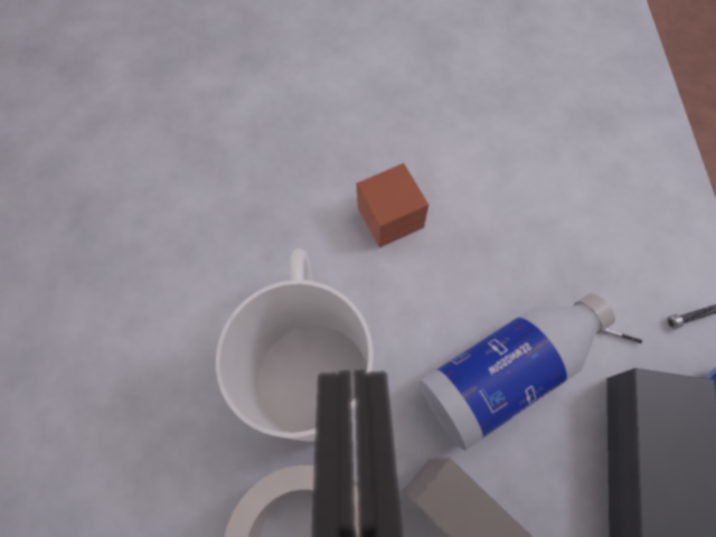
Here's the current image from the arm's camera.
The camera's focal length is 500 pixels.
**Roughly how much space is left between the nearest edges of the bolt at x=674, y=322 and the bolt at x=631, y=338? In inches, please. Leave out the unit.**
1.1

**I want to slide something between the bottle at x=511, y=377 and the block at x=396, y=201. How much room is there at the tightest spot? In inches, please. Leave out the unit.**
4.6

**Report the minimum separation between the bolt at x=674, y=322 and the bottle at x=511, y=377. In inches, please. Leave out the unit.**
2.5

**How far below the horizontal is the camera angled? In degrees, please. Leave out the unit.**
69

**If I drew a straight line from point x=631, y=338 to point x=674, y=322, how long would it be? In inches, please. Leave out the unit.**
1.5

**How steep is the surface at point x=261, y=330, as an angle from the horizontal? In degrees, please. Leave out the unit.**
89

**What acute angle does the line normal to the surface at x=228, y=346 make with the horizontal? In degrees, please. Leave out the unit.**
1

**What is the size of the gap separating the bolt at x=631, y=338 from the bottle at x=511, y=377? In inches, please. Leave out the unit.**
0.5

